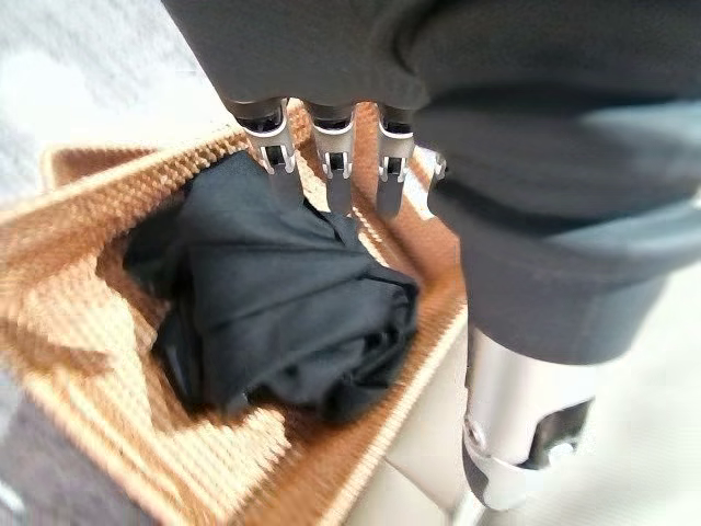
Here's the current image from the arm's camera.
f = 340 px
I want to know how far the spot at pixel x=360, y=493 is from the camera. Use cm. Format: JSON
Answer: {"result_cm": 28.7}
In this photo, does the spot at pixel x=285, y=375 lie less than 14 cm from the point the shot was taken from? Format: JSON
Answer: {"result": false}
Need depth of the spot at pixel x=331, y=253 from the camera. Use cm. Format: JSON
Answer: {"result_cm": 33.0}
